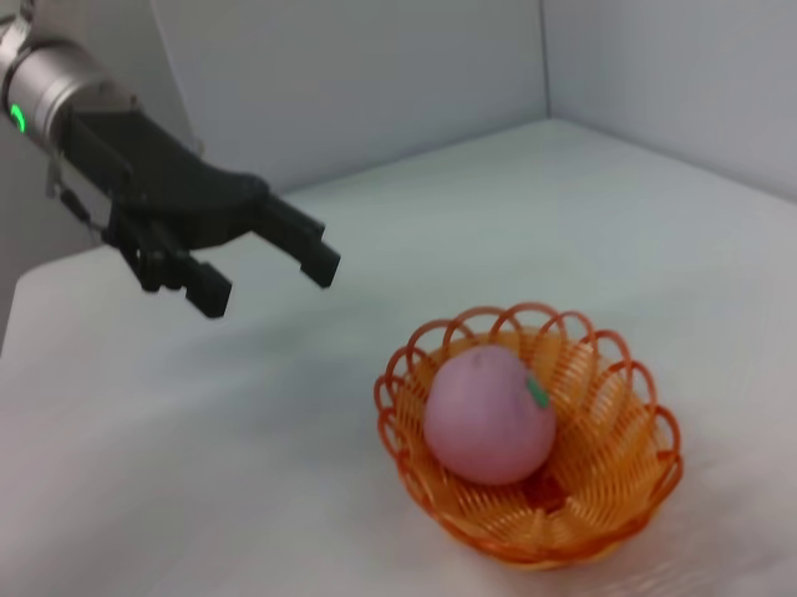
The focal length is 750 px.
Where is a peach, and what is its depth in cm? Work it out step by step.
Pixel: (488, 417)
Edge pixels: (456, 356), (519, 482)
Apparent size = √((519 - 456)² + (482 - 356)²) = 141 px
Real size ≈ 6.4 cm
Distance = focal length × real size / apparent size = 750 × 6.4 / 141 = 34.0 cm
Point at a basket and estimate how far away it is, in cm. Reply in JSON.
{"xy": [617, 424], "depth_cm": 35.7}
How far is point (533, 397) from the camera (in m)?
0.349
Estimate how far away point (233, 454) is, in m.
0.428
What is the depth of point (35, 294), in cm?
69.4
